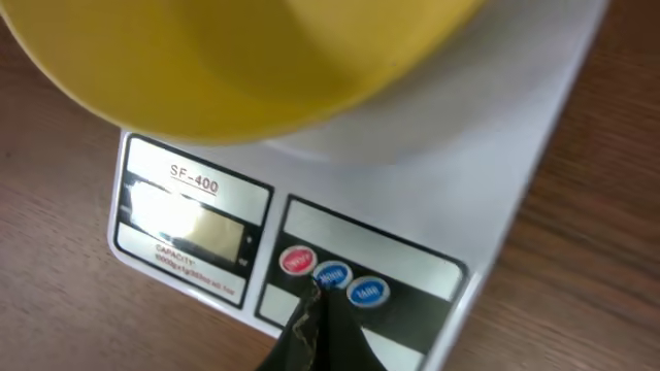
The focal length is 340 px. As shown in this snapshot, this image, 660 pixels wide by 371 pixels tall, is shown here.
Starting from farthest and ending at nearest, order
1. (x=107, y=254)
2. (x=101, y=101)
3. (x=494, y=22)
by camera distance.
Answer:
(x=107, y=254)
(x=494, y=22)
(x=101, y=101)

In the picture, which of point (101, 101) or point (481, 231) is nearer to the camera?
point (101, 101)

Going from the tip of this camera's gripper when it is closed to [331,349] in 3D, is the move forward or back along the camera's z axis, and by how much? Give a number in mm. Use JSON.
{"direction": "back", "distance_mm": 34}

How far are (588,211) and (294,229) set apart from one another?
0.109 m

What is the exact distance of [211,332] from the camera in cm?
16.1

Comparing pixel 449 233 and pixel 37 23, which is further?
pixel 449 233

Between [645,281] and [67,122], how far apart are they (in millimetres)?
267

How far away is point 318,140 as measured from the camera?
0.115 metres

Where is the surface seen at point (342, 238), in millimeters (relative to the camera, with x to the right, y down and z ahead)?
(4, 19, 122)

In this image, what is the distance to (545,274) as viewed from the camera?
12.6 centimetres

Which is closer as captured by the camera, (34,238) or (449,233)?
(449,233)

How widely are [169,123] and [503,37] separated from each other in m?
0.095

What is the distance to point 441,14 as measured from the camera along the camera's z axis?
8.6cm

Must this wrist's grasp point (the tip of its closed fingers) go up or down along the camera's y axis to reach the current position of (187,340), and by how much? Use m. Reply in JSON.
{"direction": "down", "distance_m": 0.043}

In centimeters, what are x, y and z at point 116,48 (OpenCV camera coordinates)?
(-5.6, -3.6, 8.6)

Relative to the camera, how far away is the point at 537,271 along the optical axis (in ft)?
0.417

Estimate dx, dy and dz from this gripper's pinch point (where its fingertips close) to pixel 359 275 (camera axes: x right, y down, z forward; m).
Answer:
(0.012, -0.001, 0.027)

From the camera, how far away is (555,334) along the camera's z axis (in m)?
0.127

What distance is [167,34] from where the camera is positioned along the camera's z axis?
103 mm

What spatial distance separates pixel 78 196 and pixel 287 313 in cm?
13.1

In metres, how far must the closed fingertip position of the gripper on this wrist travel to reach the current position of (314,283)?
0.033

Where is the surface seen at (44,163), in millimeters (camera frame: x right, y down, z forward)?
(-155, -12, 179)

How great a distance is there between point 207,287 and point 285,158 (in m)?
0.067

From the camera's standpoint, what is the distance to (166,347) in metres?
0.168

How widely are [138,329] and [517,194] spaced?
0.186m

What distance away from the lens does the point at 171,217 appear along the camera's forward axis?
141mm

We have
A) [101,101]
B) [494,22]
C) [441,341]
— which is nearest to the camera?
[101,101]
